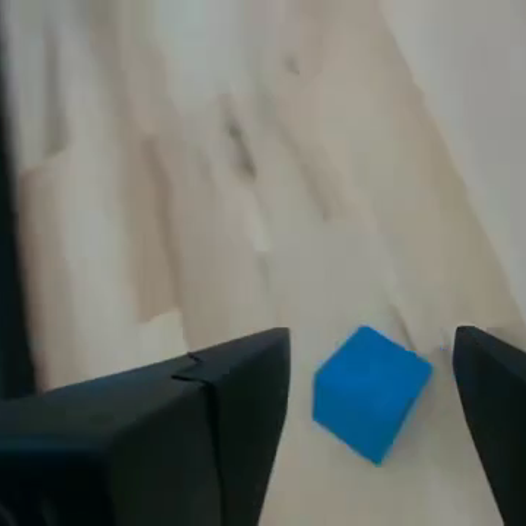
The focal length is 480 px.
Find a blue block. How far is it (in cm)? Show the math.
Position in the image: (370, 393)
Edges: (337, 437), (394, 342)
Span in pixels = √((394 - 337)² + (437 - 342)²) = 111 px
Physical span ≈ 3.9 cm
Depth = focal length × physical span / span in pixels = 480 × 3.9 / 111 = 16.9 cm
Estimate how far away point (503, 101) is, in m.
0.173
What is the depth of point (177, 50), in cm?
24.3
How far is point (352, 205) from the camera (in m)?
0.189
